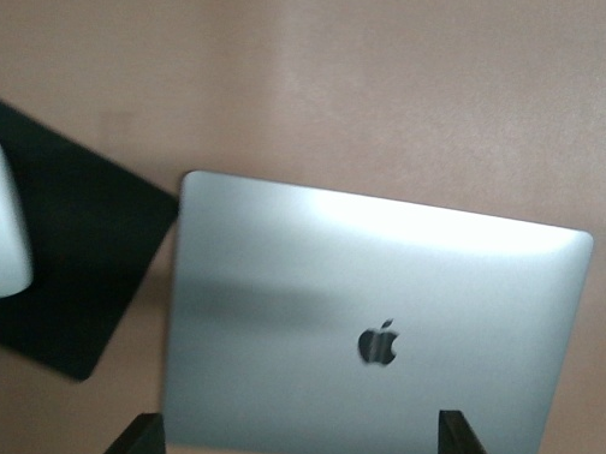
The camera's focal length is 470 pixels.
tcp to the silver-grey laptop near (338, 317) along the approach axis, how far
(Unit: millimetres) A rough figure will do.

around 181mm

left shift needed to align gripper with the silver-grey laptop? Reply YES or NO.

NO

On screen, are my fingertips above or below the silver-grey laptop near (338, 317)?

below

